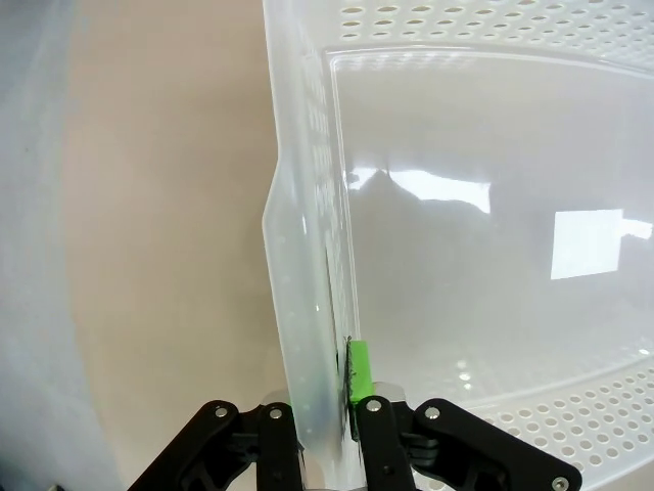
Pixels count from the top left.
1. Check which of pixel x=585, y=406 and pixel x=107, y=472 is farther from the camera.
pixel x=107, y=472
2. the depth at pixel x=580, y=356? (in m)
0.174
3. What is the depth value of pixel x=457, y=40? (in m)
0.133
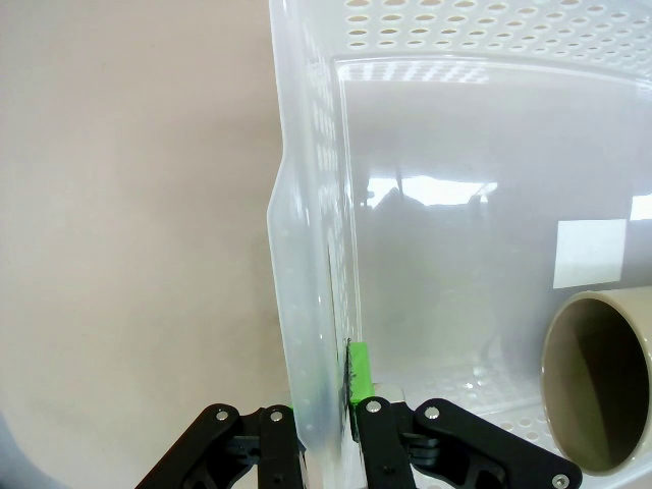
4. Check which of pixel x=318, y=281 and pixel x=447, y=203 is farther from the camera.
pixel x=447, y=203
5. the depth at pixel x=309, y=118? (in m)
0.088
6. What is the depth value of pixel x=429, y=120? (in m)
0.148
